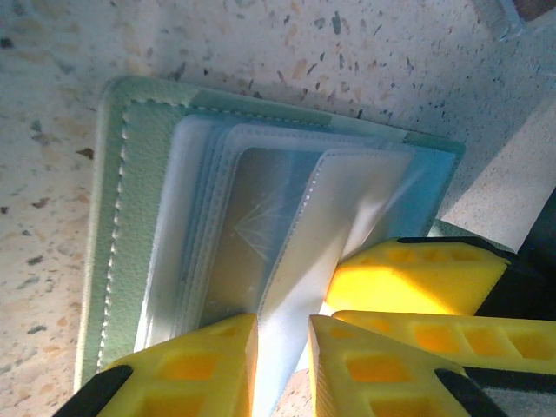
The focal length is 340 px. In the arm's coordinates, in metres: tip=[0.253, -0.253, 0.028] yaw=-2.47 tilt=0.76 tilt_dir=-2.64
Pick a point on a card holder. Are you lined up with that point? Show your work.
Card holder: pixel (113, 217)
Going straight down, the gripper lands at: (263, 314)
Error right in the picture ≈ -0.029 m
Error up in the picture ≈ 0.044 m
Picture right, in the arm's axes = (cos(yaw), sin(yaw)) = (cos(-2.47), sin(-2.47)) = (-0.783, -0.622)
Picture up, in the arm's axes = (-sin(yaw), cos(yaw)) = (0.622, -0.783)
Move = error right × picture right + error up × picture up = -0.029 × (-0.783, -0.622) + 0.044 × (0.622, -0.783) = (0.050, -0.016) m
New position = tip + move = (0.253, -0.253) + (0.050, -0.016) = (0.303, -0.269) m
Length of the move = √(0.050² + (-0.016)²) = 0.052 m
Lined up (within 0.02 m)? 0.052 ≥ 0.02, so no
